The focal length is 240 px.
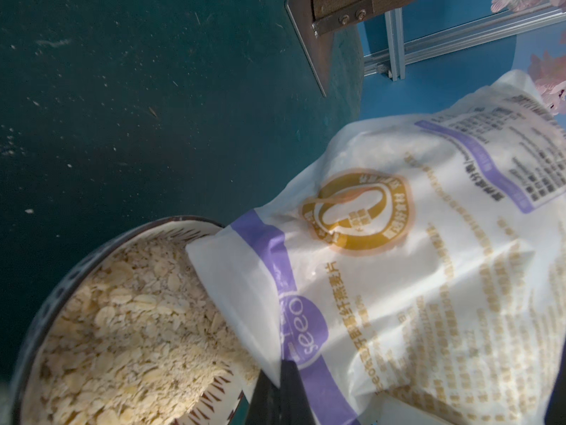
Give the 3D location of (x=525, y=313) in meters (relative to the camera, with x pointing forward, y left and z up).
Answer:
(0.078, -0.081, -0.032)

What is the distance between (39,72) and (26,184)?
1.75 inches

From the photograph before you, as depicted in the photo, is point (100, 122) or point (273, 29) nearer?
point (100, 122)

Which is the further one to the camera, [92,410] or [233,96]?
[233,96]

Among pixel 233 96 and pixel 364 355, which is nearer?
pixel 364 355

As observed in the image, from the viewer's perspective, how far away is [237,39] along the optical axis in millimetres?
211

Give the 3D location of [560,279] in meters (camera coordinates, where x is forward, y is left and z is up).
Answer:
(0.081, -0.096, -0.022)

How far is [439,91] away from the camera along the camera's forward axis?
0.593 meters

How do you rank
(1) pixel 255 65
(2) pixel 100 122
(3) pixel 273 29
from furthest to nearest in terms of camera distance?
(3) pixel 273 29 → (1) pixel 255 65 → (2) pixel 100 122

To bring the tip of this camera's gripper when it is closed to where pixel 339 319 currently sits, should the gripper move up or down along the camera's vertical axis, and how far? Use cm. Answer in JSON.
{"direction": "up", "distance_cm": 2.1}

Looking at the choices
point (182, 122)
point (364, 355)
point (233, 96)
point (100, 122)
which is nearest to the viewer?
point (364, 355)

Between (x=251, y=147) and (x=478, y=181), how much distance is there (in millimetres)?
182

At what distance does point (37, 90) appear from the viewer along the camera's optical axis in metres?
0.103

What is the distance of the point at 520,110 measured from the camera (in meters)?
0.098

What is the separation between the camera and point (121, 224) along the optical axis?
130 mm

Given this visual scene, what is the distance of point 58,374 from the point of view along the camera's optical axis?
0.264ft

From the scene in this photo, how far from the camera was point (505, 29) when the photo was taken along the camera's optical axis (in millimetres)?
539

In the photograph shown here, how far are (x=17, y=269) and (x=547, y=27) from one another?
86.3 cm

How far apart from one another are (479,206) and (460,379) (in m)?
0.056

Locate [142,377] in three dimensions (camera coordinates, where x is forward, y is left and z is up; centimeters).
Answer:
(10.0, 6.2, -6.9)

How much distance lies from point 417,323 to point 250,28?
0.253 metres

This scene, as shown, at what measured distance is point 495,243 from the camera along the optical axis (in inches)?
3.05

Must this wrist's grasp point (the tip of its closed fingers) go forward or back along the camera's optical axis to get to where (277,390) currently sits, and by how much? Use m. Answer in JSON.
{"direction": "back", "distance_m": 0.020}

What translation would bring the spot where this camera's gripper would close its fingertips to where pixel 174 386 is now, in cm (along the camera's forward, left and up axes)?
(2.1, 5.3, -2.3)

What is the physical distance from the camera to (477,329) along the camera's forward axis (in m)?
0.078

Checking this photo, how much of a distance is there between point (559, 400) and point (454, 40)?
2.307 feet

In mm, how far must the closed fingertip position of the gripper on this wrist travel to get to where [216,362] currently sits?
57
